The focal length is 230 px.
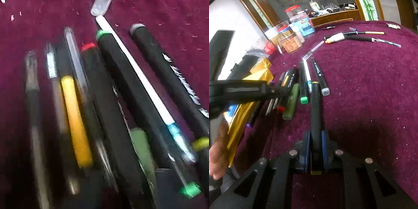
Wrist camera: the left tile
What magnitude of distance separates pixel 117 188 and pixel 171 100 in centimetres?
8.2

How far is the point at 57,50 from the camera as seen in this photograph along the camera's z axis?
0.608ft

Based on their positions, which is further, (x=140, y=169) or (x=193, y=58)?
(x=193, y=58)

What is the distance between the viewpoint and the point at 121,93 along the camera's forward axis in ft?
0.564

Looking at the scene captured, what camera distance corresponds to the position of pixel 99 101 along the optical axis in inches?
6.05

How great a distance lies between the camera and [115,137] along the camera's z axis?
0.140 metres

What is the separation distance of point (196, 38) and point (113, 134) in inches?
5.61

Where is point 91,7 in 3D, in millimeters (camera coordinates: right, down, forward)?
(-15, -97, 220)

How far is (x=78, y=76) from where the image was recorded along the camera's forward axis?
0.554 feet

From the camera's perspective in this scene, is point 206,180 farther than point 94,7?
No

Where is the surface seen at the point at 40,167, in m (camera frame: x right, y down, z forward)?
(-0.041, 0.039, 0.140)

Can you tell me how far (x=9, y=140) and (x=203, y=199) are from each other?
0.453 feet

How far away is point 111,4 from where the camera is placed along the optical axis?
0.226 metres

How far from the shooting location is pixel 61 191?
13.6 centimetres

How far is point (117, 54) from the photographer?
0.179 metres

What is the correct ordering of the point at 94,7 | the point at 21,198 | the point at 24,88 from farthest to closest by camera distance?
the point at 94,7 → the point at 24,88 → the point at 21,198

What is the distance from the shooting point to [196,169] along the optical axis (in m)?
0.146

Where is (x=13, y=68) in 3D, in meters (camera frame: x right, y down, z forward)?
(-0.074, -0.029, 0.177)

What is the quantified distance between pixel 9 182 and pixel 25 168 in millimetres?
14

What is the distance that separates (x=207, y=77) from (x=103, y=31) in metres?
0.101

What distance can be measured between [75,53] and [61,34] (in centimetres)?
3.2

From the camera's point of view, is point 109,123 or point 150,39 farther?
point 150,39

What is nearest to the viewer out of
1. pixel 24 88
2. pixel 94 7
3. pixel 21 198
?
pixel 21 198
